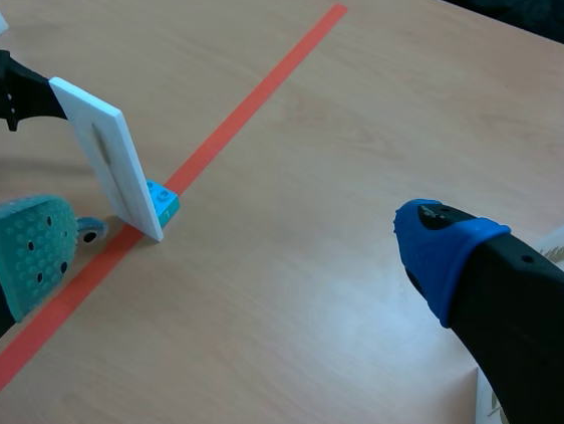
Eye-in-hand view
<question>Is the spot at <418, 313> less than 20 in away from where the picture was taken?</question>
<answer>Yep</answer>
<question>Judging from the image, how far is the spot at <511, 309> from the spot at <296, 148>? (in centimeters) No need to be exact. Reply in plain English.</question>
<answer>Straight-line distance, the spot at <511, 309> to the spot at <296, 148>: 33 cm.</answer>
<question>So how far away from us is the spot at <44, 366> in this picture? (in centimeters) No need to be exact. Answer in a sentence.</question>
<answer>The distance from the camera to the spot at <44, 366> is 28 cm.</answer>
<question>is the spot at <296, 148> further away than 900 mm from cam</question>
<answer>Nope</answer>
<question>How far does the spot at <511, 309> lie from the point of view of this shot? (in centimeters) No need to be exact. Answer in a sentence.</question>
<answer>The range from the camera to the spot at <511, 309> is 7 cm.</answer>
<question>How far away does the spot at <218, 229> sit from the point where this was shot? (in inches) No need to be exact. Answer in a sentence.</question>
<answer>The distance between the lens and the spot at <218, 229> is 13 in.</answer>
